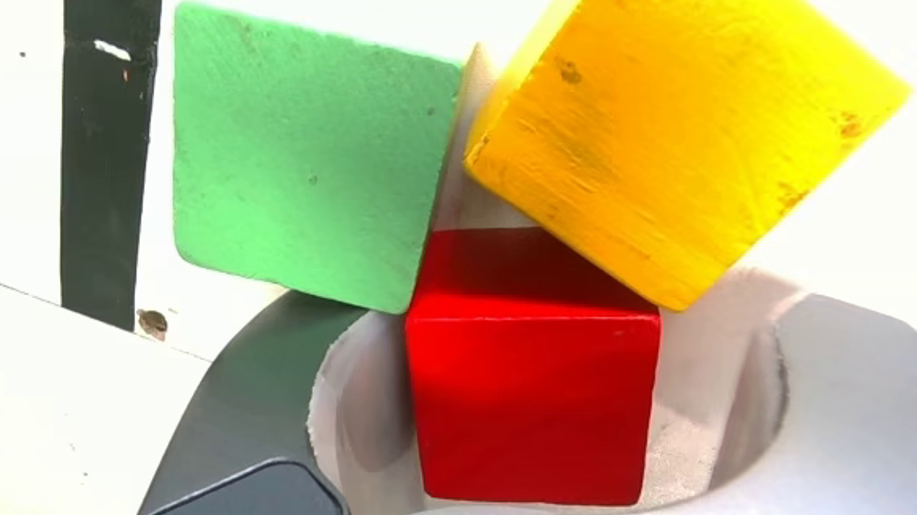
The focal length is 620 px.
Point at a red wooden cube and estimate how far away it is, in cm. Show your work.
Location: (532, 409)
Edge pixels: (408, 361), (656, 370)
Span in pixels = √((656 - 408)² + (370 - 361)²) = 248 px
Real span ≈ 3.9 cm
Depth = focal length × real span / span in pixels = 620 × 3.9 / 248 = 9.8 cm
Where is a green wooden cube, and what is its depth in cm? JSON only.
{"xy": [305, 156], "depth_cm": 8.8}
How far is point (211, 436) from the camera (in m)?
0.080
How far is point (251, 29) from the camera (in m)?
0.081
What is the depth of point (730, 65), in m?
0.073
